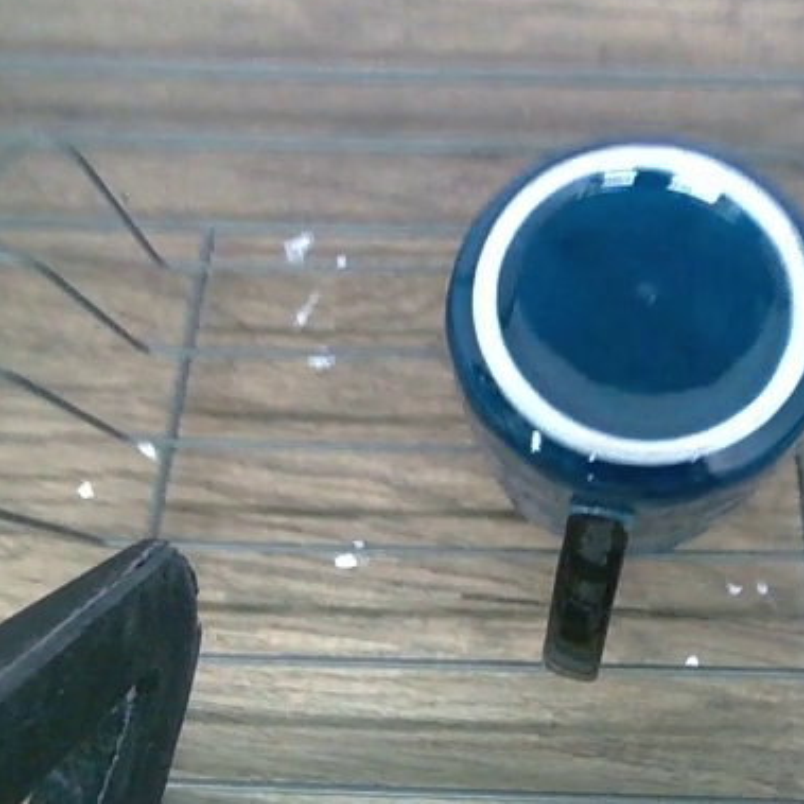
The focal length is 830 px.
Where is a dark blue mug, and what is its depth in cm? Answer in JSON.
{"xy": [643, 306], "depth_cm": 17.2}
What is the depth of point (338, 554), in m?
0.257
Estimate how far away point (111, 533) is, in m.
0.262
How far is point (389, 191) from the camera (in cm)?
30.9
